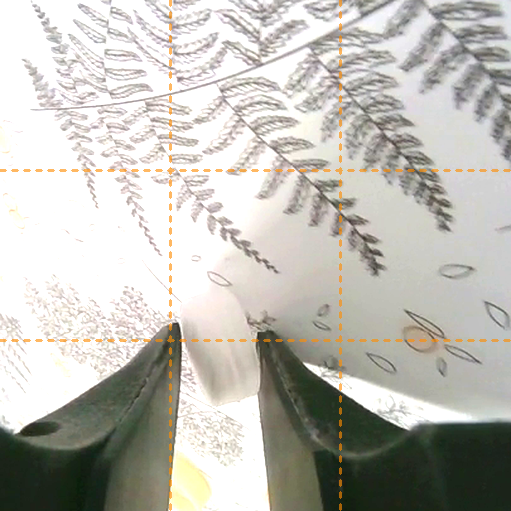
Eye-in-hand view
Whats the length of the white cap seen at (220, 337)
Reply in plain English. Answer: It measures roughly 0.034 meters.
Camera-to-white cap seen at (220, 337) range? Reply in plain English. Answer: It's 0.141 meters away.
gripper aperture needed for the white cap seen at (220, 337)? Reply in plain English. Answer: Somewhere near 0.020 meters.
